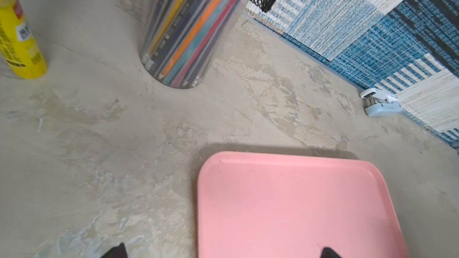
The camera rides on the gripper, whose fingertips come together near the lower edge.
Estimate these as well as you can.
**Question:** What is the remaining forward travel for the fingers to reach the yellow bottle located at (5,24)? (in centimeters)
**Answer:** 8.6

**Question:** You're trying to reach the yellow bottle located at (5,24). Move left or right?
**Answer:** left

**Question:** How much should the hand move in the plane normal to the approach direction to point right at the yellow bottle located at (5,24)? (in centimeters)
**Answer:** 14.1 to the left / 9.5 up

